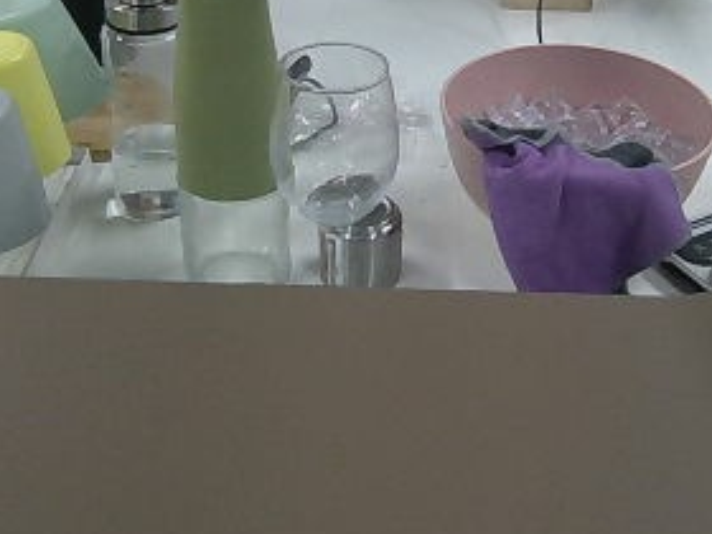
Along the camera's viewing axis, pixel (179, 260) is 82.8 cm out.
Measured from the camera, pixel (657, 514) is 51.6 cm away.
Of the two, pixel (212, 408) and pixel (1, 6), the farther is pixel (1, 6).
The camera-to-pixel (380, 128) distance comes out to 66.4 cm.
